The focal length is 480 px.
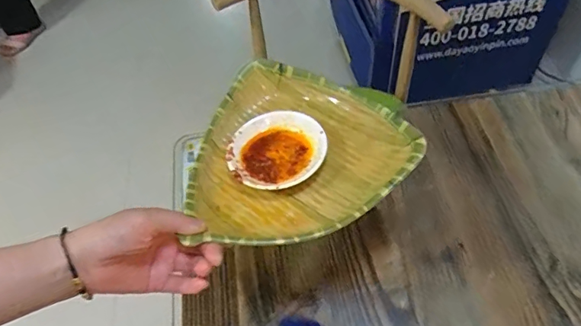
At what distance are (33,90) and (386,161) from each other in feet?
5.839

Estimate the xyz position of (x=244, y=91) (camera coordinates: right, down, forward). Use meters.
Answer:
(-0.052, -0.080, 0.538)

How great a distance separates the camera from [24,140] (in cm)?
191.3

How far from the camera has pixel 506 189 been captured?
0.624 meters

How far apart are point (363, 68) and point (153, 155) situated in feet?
3.440

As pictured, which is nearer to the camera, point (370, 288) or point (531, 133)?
point (370, 288)

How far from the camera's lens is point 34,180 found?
78.58 inches

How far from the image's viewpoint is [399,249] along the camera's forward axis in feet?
1.930

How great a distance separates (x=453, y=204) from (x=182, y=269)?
0.357 meters

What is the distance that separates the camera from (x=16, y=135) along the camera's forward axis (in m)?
1.854

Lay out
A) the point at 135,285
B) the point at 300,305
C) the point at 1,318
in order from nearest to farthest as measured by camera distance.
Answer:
the point at 1,318 < the point at 135,285 < the point at 300,305

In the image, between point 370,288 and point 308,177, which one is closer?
point 308,177

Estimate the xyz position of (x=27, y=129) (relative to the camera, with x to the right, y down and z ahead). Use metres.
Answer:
(-1.044, -0.132, 1.901)

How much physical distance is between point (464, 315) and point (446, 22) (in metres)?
0.978

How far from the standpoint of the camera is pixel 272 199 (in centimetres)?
46.6

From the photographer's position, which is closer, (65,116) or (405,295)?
(405,295)

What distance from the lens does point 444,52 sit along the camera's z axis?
1.384 m

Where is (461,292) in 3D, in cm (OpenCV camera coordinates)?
(19.7, 14.9, 55.1)

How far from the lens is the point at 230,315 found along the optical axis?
1.834 ft

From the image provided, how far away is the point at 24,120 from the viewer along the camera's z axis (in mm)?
1872

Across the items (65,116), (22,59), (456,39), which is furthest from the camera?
(65,116)

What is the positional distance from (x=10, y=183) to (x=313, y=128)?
1.908m

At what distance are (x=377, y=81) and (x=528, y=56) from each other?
1.489ft
